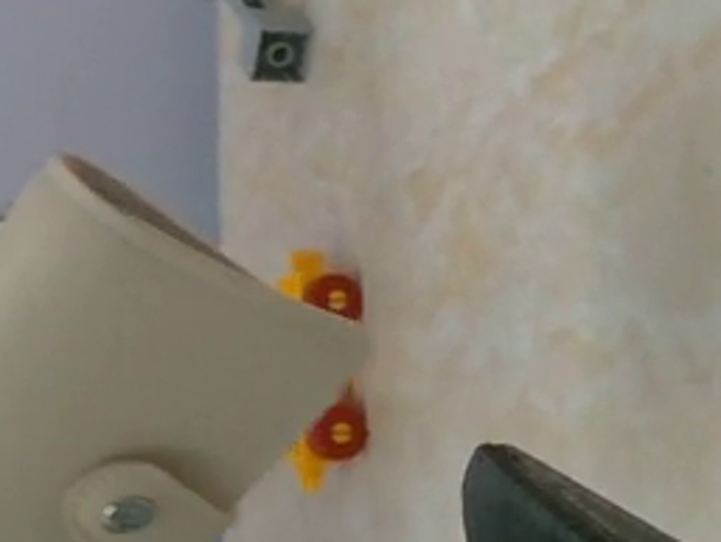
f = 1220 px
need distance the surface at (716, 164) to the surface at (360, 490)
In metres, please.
roughly 0.297 metres
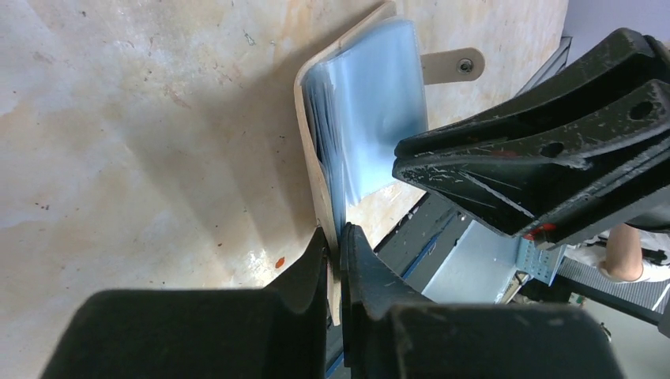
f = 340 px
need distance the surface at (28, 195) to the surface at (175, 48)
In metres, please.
roughly 0.064 metres
